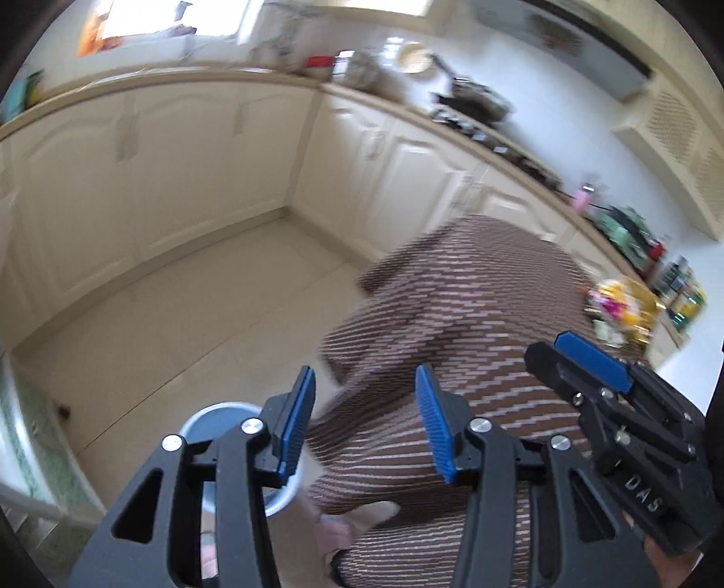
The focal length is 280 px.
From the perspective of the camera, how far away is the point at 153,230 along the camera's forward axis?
79.3cm

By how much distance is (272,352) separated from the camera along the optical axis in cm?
90.5

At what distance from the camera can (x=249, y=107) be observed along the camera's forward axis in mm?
791

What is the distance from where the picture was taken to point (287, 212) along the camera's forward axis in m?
1.454

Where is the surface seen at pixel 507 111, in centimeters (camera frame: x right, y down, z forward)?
(64.2, -85.3, 91.0)

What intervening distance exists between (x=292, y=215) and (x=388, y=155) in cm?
67.4

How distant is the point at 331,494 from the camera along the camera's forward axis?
1.123ft

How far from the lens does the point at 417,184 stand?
1.018 metres

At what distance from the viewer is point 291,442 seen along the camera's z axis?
0.076 metres

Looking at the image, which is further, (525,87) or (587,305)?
(525,87)

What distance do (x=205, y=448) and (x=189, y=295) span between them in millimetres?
1051

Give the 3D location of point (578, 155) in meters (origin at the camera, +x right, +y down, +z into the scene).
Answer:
(1.100, -0.750, 0.958)

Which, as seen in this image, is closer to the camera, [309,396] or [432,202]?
[309,396]

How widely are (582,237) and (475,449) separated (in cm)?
104.9

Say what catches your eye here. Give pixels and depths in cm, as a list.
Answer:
- tiled floor (203, 308): 90.7 cm

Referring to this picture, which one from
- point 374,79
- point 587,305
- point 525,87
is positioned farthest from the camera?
point 374,79

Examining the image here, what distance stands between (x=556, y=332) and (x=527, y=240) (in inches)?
10.05

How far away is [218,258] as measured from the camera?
43.23 inches
